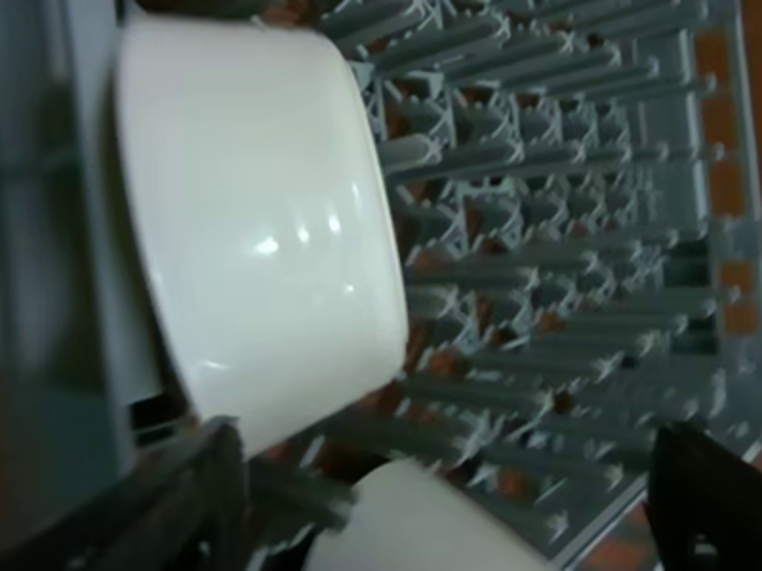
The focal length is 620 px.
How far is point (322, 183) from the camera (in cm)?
14.7
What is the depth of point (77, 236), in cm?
13.5
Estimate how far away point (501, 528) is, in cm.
24.9
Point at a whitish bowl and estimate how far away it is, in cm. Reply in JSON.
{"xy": [252, 248], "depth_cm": 13.5}
